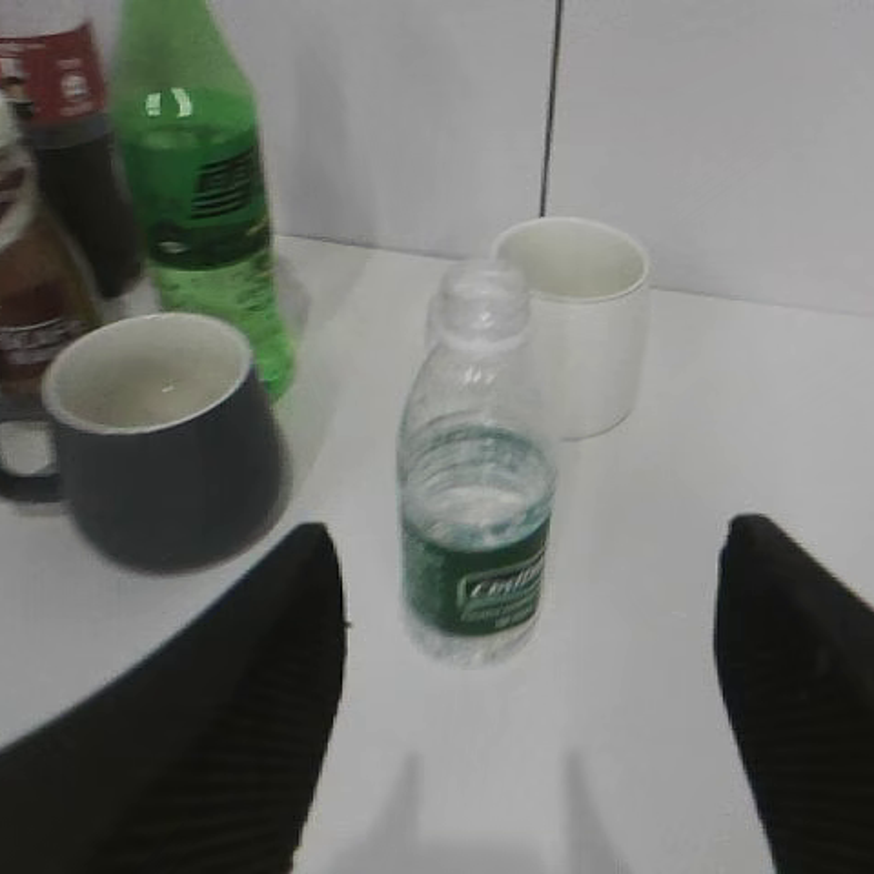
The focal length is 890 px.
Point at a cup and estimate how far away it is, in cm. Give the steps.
Pixel: (153, 405)
Opposite edges: (0, 496), (270, 407)
Size in pixels = √((270 - 0)² + (496 - 407)²) = 284 px
Real size ≈ 12.0 cm
Distance = focal length · real size / size in pixels = 890 · 12.0 / 284 = 37.6 cm
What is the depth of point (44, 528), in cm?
39.5
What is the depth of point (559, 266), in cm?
48.1
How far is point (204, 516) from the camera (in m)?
0.363
